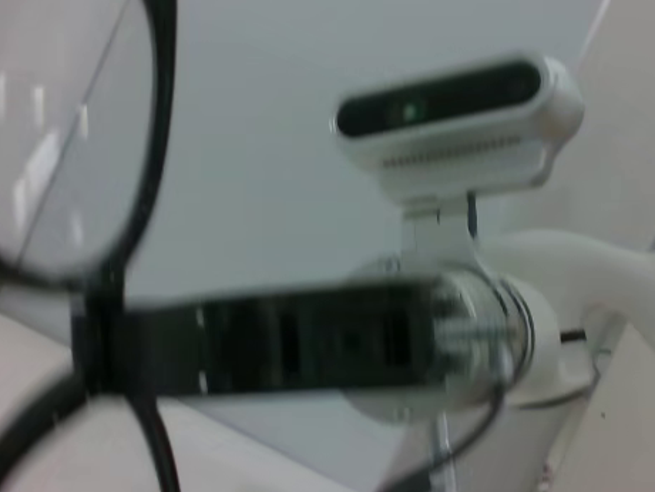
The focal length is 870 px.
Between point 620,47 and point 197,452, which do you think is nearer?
point 197,452

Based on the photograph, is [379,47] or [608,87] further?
[608,87]

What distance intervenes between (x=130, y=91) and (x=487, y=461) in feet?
4.023

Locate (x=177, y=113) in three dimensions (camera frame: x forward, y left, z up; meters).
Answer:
(0.788, 0.136, 0.120)

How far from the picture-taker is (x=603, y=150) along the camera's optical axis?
66.93 inches

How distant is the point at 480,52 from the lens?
2.453 ft

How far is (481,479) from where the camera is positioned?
175.9cm

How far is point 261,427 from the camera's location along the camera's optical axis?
0.773 meters

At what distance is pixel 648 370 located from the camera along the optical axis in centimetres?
172.5

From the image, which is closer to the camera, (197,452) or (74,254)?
(197,452)

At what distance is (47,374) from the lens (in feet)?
2.295

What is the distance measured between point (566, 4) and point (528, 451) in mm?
1237

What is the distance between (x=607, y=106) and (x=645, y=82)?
86mm

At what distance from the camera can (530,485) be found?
180.4cm

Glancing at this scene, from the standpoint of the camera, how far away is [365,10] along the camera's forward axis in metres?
0.762

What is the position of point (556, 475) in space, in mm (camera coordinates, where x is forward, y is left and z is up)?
(1749, -459, -461)

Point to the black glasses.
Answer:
(40, 106)

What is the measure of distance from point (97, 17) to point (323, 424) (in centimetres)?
41.1
